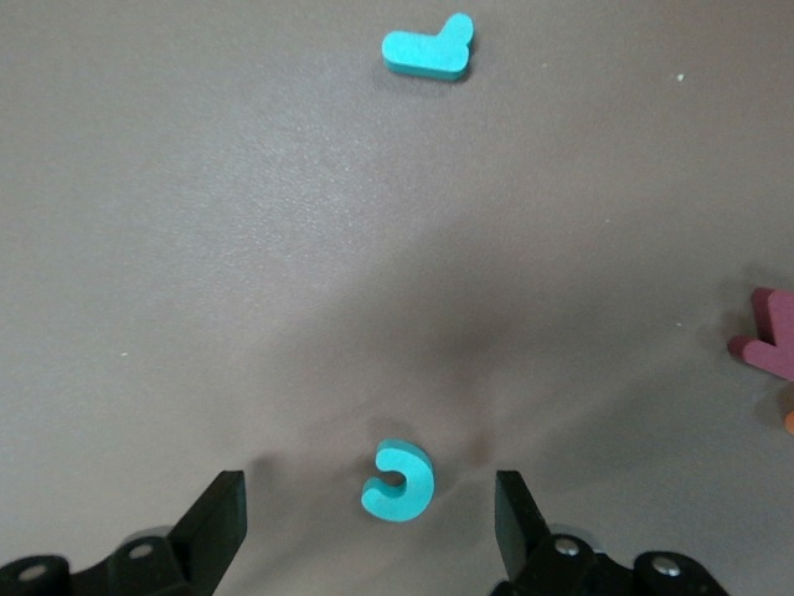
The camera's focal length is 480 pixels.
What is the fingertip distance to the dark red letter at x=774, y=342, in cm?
Around 13.6 cm to the dark red letter at x=774, y=342.
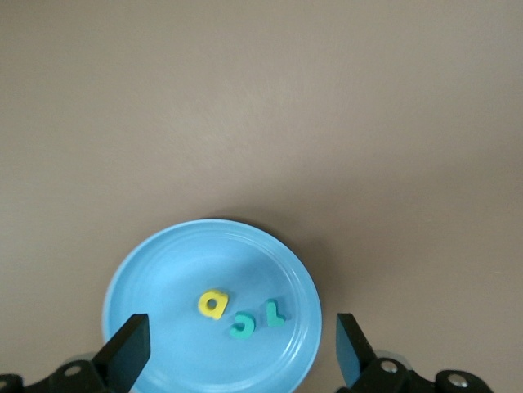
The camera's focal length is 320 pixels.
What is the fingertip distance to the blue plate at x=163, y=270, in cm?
Around 15.8 cm to the blue plate at x=163, y=270.
